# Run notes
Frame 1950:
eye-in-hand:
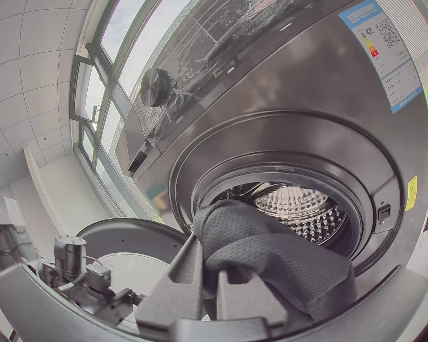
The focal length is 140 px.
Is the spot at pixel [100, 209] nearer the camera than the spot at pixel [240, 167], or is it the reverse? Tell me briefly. It's the spot at pixel [240, 167].
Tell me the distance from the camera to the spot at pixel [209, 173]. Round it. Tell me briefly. That's 23 cm.
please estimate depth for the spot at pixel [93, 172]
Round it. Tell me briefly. Approximately 294 cm.
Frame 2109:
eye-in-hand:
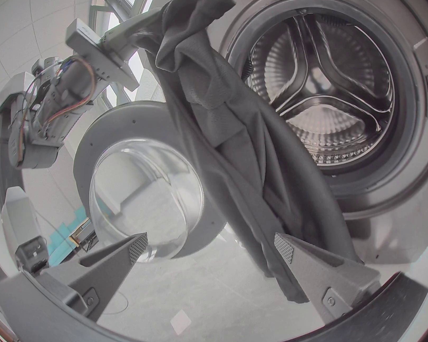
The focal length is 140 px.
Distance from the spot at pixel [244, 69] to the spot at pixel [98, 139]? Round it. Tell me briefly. About 35 cm.
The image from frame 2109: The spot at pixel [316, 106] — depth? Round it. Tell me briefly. The camera is 36 cm from the spot at pixel [316, 106].
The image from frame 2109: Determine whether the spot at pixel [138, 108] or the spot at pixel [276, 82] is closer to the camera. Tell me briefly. The nearer one is the spot at pixel [138, 108].
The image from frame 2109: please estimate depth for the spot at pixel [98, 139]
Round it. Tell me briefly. About 25 cm from the camera.
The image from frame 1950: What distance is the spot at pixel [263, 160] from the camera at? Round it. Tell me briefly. Depth: 17 cm.
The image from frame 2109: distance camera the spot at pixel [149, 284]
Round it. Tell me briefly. Close to 60 cm.
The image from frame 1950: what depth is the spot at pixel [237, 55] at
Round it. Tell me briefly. Its depth is about 11 cm.
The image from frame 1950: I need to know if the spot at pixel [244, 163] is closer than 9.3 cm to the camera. no
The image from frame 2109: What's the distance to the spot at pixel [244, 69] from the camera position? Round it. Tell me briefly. About 22 cm.
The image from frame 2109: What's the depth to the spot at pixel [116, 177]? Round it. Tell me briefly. Approximately 28 cm.
